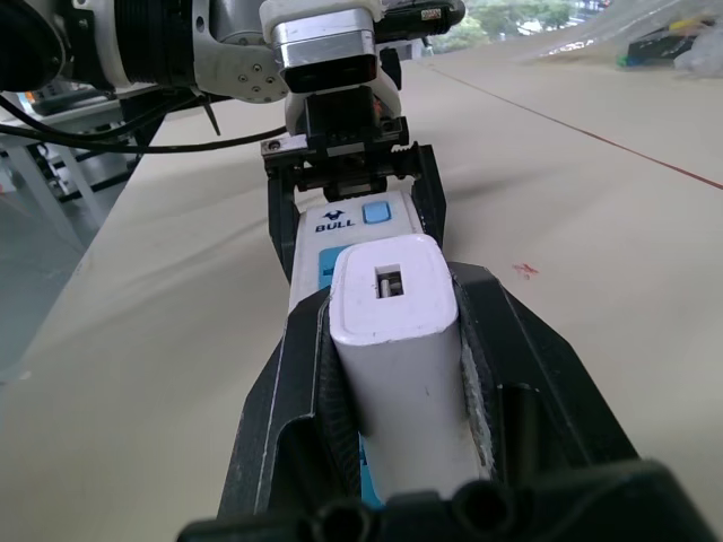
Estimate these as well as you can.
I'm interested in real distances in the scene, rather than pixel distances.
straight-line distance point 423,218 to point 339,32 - 0.084 m
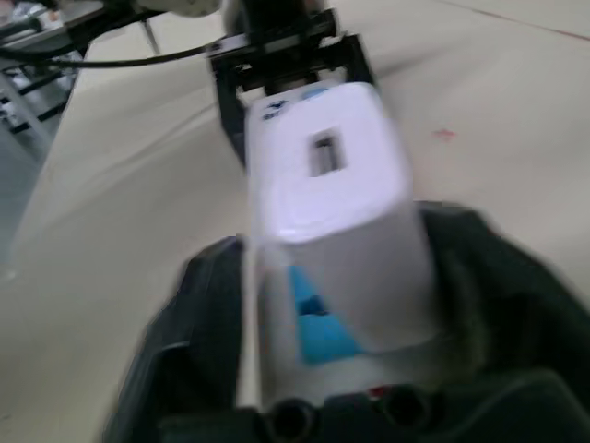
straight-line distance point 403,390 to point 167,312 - 0.043 m
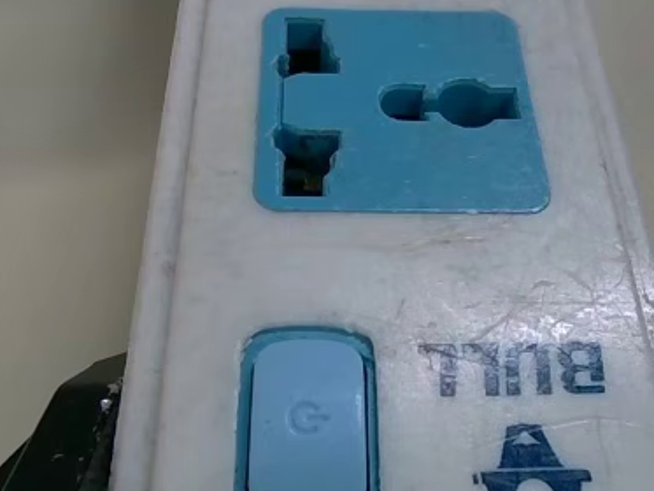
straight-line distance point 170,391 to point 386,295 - 0.024 m
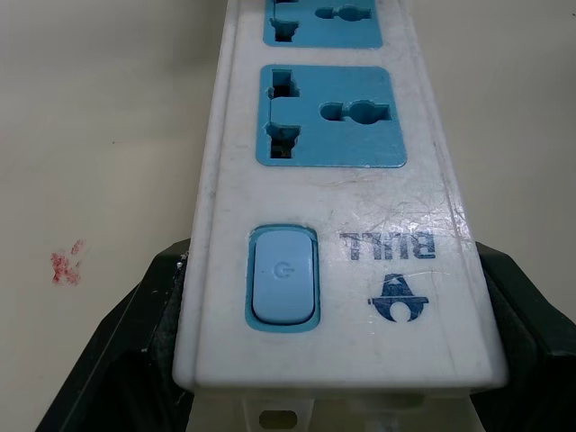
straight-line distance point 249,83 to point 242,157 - 0.023 m
